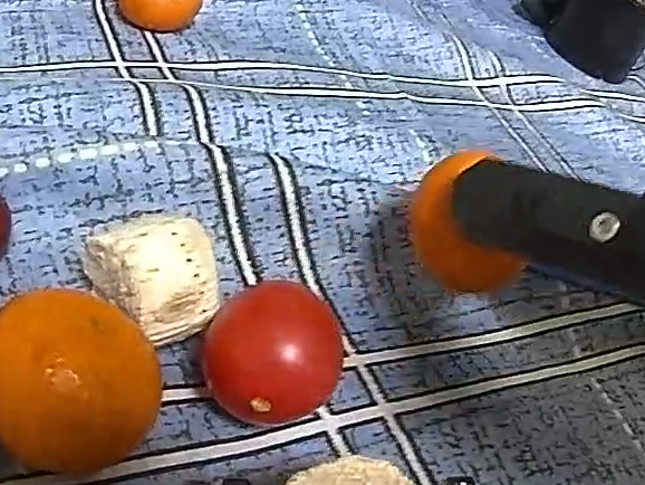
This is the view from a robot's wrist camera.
which direction does the tomato located at [271, 351] need to be dragged to reach the white cube located at [154, 276], right or left?
left

width of the tomato located at [271, 351] more than 2 cm?
Yep

Judging by the image, which way, down or up, should the tomato located at [271, 351] go to reach the white cube located at [154, 276]?
up

